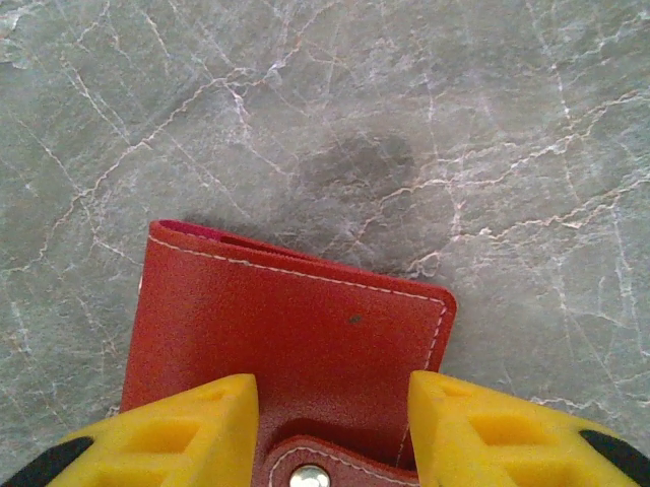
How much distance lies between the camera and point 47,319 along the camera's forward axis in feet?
0.371

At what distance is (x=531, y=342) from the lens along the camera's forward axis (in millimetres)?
106

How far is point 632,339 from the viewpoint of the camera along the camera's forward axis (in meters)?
0.104

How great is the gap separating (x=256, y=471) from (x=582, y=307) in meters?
0.093

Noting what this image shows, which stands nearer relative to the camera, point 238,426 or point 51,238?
point 238,426

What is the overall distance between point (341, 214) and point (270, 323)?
1.30 inches

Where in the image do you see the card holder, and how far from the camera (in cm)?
(295, 330), 9.2 cm

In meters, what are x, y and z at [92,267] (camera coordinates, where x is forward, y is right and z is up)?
(0.110, -0.066, -0.008)

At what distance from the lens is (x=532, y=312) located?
10.5 centimetres

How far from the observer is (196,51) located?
0.099 meters

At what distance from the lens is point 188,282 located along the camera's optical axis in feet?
0.296

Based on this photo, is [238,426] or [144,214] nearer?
[238,426]

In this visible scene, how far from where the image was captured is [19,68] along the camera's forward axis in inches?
4.04

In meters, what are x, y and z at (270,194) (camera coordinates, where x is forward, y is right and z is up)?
(0.104, -0.015, 0.012)

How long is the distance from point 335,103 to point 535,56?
0.050 meters

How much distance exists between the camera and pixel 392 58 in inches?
3.82
